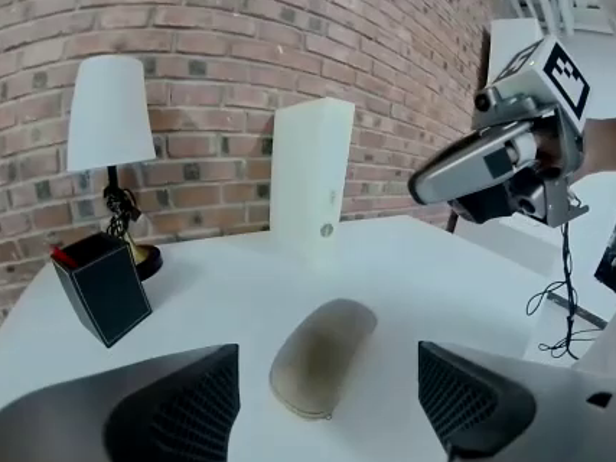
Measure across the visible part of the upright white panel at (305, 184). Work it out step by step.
Actual span ≈ 29.8 cm
Endpoints: (297, 249), (316, 100)
Apparent span = √((316 - 297)² + (249 - 100)²) = 150 px
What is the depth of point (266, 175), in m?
0.55
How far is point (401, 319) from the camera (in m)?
0.34
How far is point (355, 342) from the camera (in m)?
0.24
